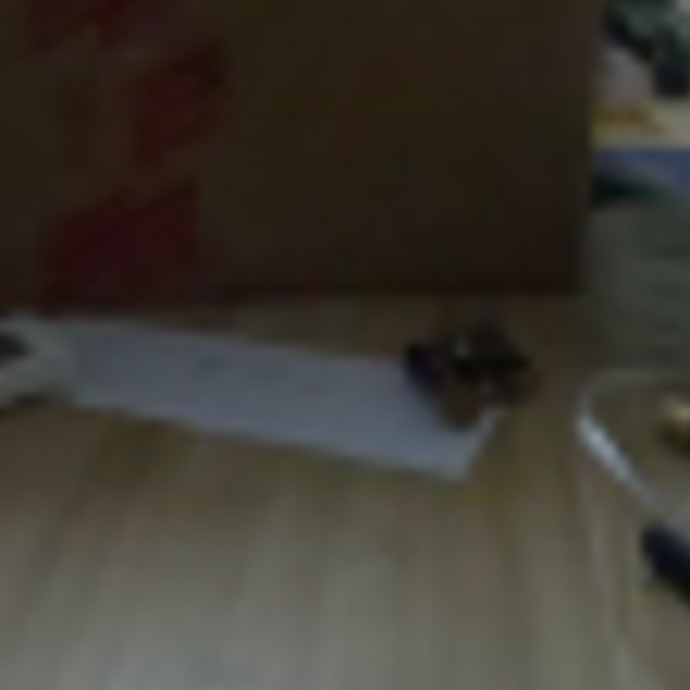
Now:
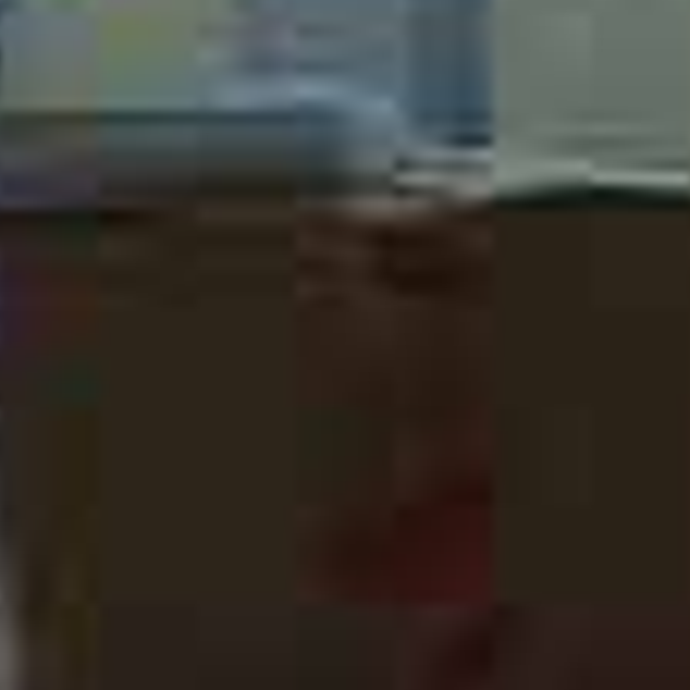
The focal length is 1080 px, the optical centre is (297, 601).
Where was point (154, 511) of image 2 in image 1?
out of view
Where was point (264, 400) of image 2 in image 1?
out of view
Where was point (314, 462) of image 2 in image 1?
out of view
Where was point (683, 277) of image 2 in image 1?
out of view
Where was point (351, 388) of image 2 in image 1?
out of view
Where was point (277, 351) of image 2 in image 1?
out of view
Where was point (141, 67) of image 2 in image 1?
out of view
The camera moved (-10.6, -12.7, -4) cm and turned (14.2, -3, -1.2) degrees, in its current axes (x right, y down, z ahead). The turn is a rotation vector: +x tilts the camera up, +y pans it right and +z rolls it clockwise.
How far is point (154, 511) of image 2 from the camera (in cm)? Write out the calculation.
In image 1: out of view, so can't triangulate
Depth by eye ≈ 48.3 cm
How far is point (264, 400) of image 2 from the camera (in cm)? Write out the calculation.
In image 1: out of view, so can't triangulate
Depth by eye ≈ 46.1 cm
